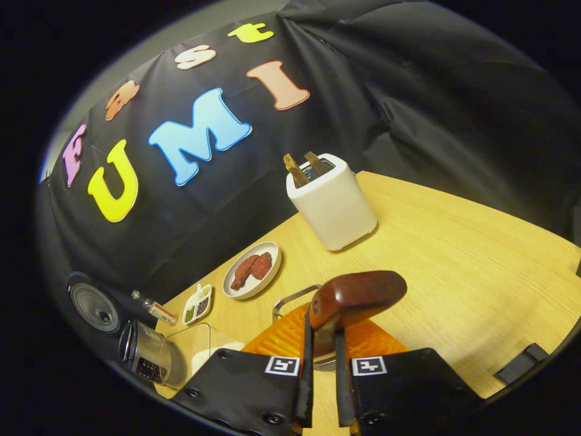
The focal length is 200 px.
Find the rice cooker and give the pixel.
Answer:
(145, 359)

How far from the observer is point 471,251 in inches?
7.00

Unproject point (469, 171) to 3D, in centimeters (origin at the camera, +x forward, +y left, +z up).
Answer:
(42.7, -58.3, 18.8)

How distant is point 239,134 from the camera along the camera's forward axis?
67.8 cm

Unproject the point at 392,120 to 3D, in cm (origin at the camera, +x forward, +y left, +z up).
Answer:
(60.8, -38.4, 45.1)

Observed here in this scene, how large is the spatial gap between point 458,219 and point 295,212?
623mm

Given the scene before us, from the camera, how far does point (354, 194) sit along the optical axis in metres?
0.310

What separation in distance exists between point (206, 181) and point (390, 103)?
31.85 inches

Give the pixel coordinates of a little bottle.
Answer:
[155,309]

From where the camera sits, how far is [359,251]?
1.119ft

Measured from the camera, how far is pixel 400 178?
0.716 metres

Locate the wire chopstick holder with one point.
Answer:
(289, 298)

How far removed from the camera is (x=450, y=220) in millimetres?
244

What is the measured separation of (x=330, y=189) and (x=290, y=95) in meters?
0.644

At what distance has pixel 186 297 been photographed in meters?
0.677

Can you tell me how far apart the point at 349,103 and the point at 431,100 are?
34.8 centimetres

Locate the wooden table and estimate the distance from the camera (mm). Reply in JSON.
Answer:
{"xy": [481, 266], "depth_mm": 150}

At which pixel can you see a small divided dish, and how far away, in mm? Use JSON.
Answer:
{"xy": [197, 303], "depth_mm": 527}

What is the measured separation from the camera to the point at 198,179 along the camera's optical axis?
0.694 meters

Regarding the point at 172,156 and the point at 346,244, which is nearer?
the point at 346,244

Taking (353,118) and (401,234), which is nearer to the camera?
(401,234)

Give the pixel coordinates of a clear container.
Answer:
(199, 349)

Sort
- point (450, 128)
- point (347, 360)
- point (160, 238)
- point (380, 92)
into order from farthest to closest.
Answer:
point (160, 238) > point (380, 92) > point (450, 128) > point (347, 360)
